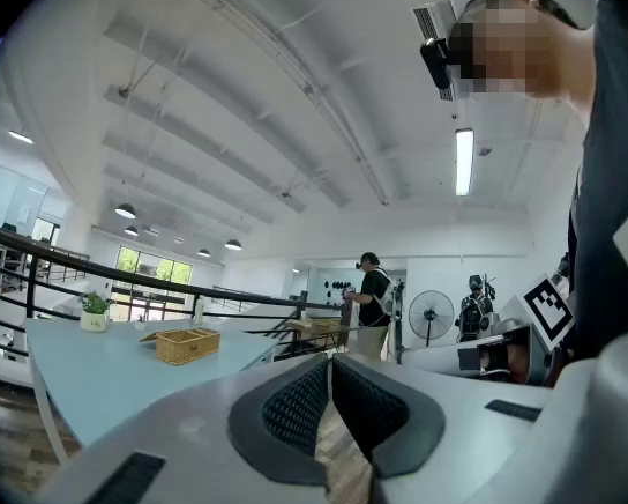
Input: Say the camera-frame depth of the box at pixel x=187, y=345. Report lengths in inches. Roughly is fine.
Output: Estimated at 21 in.
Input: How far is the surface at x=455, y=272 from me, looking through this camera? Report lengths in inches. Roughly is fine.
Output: Close to 102 in.
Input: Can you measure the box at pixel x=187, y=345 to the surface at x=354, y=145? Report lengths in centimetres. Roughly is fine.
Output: 296 cm or so.
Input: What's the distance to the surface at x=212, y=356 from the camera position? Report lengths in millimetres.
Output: I'd say 644 mm.
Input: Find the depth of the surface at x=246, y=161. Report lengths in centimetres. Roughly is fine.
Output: About 366 cm.
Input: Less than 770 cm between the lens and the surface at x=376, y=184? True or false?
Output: True.
